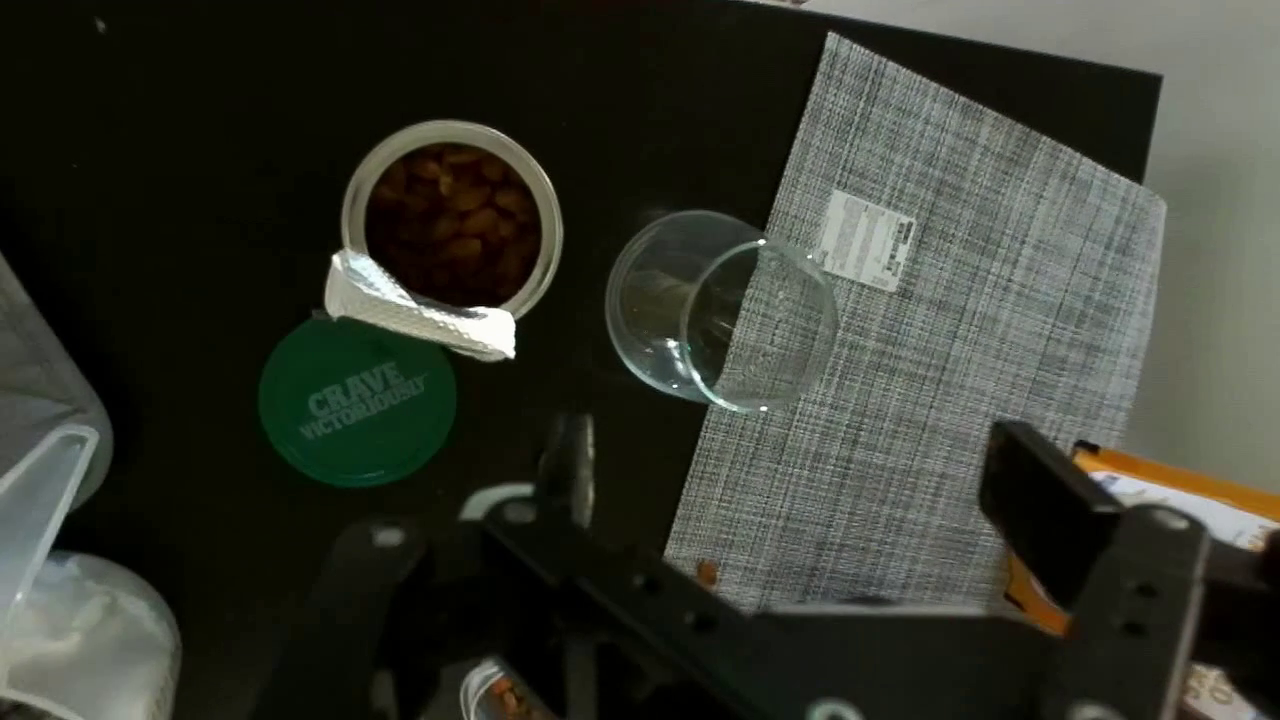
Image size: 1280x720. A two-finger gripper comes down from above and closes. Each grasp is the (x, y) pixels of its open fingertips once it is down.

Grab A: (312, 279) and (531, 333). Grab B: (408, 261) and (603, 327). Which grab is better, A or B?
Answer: A

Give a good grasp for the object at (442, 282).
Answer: [[323, 224], [528, 325]]

